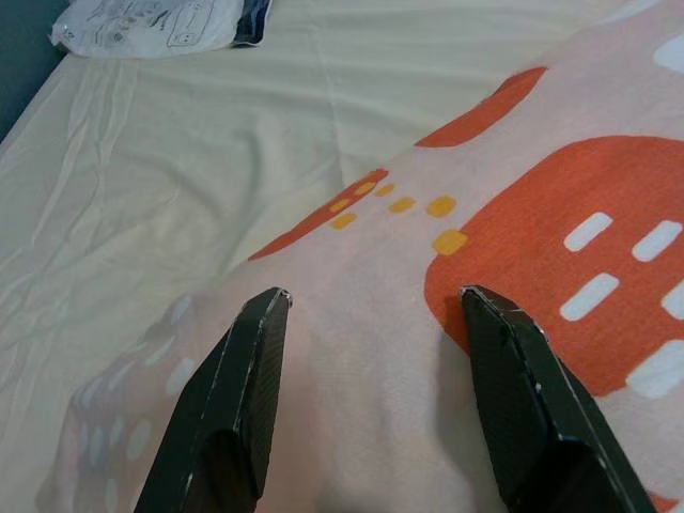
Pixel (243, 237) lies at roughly 369 mm from the camera.
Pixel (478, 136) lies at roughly 155 mm from the camera.
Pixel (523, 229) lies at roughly 117 mm from the camera.
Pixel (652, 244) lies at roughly 101 mm from the camera.
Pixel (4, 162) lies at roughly 503 mm from the camera.
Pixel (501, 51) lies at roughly 425 mm from the camera.
